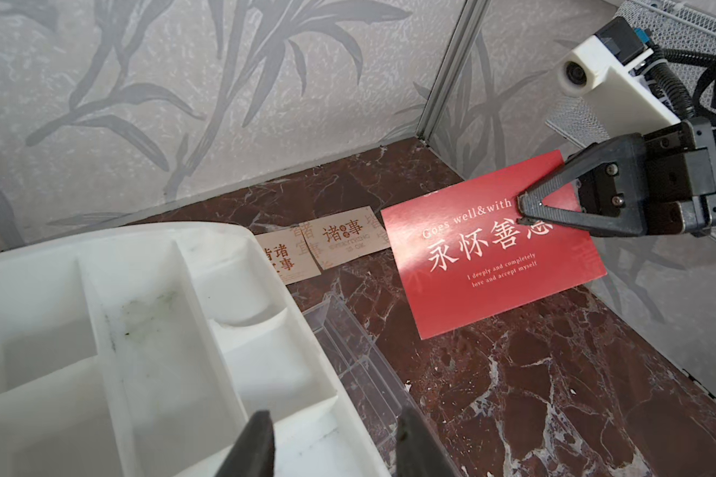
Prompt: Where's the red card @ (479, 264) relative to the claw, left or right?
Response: From what I can see, right.

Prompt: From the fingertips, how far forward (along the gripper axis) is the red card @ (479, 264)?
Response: Something like 16.7 cm.

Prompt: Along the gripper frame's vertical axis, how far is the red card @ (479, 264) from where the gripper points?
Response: The up/down move of the end effector in its own frame that lines it up with the red card @ (479, 264) is 6.3 cm down.

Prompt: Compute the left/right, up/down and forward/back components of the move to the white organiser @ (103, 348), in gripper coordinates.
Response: Shift 11.4 cm left, 4.6 cm down and 7.2 cm forward.

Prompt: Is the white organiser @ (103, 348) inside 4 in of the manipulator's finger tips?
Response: Nope.

